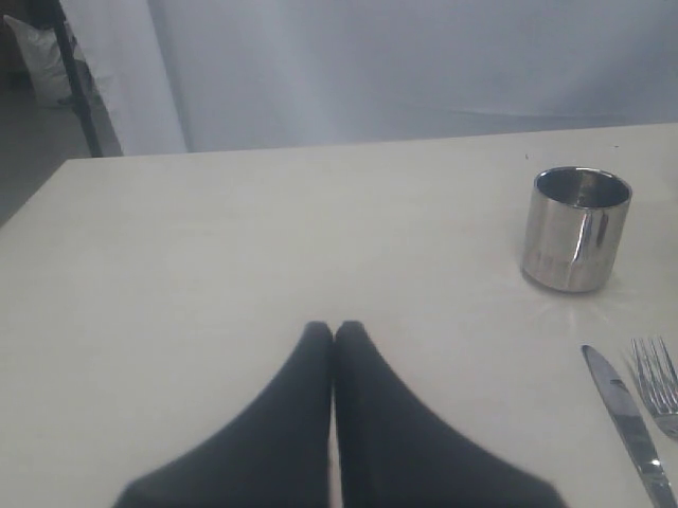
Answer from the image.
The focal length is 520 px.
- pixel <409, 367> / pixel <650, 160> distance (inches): 17
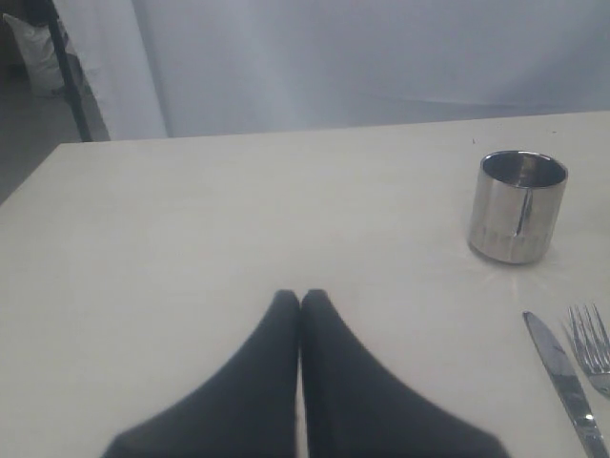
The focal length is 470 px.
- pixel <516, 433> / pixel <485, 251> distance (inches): 7
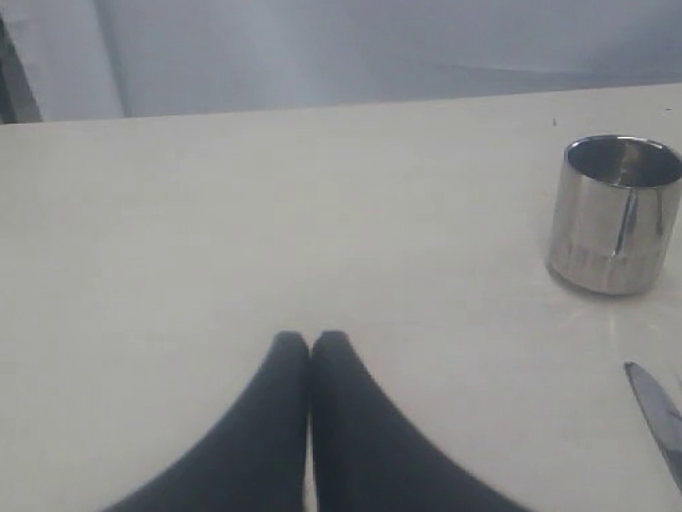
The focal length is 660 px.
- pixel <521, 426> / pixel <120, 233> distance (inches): 13
